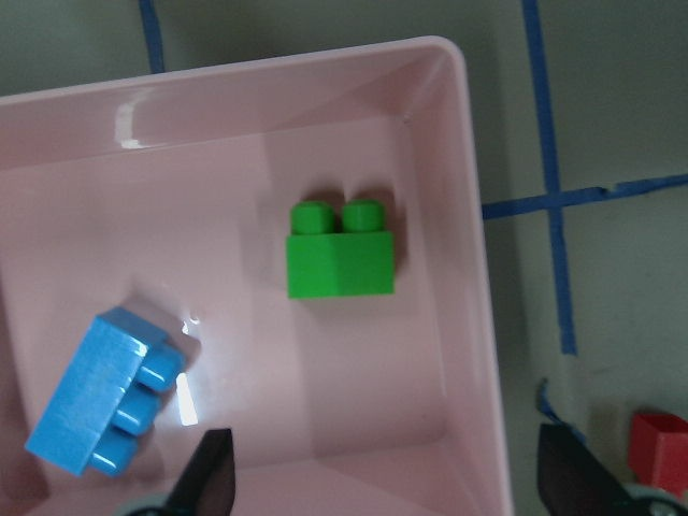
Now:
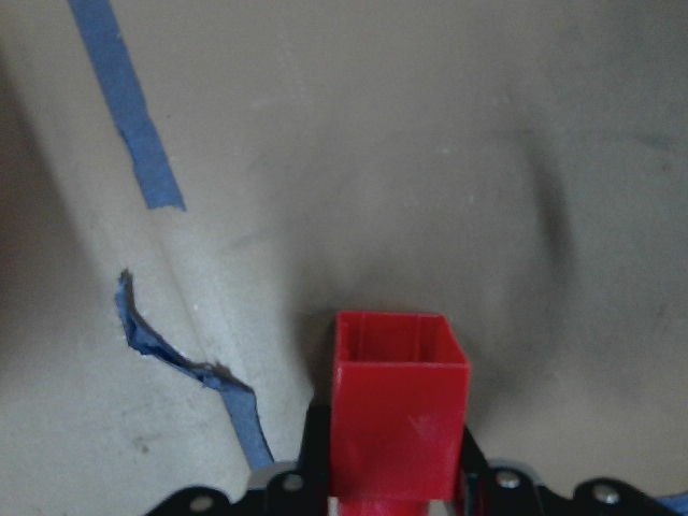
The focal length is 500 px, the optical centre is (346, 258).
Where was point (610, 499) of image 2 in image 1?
on the gripper
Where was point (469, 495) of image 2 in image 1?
on the gripper
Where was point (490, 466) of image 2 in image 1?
on the gripper
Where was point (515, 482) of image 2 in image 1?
on the gripper
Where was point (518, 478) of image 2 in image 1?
on the gripper
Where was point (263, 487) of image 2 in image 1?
on the gripper
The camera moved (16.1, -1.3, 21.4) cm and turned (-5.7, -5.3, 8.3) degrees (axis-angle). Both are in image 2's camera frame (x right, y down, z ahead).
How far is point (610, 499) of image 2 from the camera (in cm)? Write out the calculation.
In image 1: it moves with the camera, so can't triangulate
Depth ≈ 10.4 cm
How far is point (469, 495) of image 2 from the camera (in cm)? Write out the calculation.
In image 1: it moves with the camera, so can't triangulate
Depth ≈ 11.6 cm
